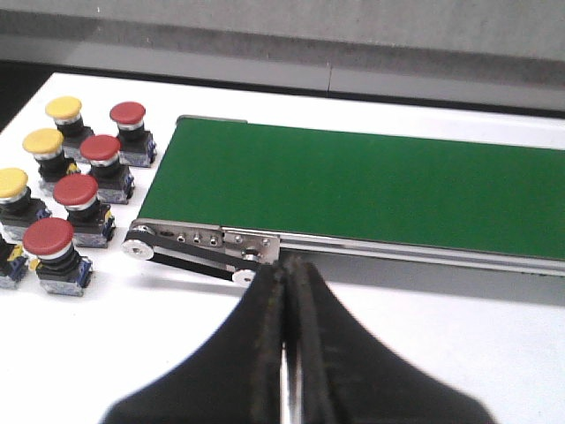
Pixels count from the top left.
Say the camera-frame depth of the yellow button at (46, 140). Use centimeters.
I'd say 43.7 cm.

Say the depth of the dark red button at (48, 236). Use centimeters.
I'd say 35.6 cm.

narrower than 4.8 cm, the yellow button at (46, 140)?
Yes.

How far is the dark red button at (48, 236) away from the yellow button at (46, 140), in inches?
They're about 5.0 in apart.

